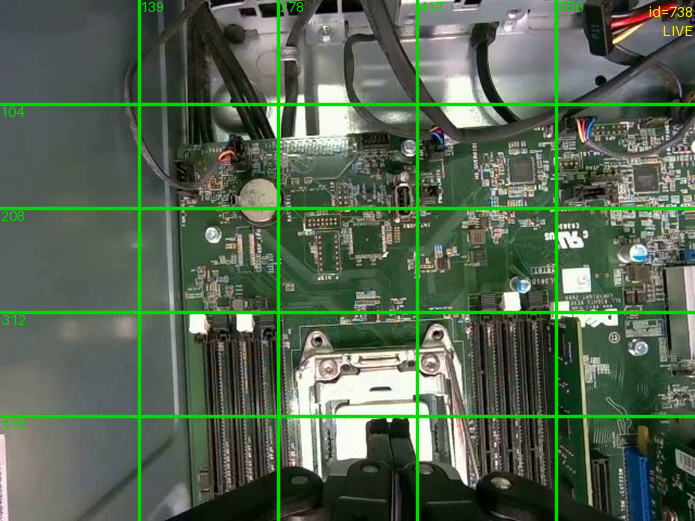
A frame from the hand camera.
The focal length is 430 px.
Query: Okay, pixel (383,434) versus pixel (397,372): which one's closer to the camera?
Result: Pixel (383,434)
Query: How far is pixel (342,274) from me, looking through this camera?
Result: Approximately 20.0 cm
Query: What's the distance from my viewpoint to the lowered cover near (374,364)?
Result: Approximately 19.4 cm
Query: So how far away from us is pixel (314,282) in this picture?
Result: Approximately 20.0 cm
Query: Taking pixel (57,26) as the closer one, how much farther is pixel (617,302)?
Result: Approximately 6.9 cm
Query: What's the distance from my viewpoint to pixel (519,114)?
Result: Approximately 21.4 cm
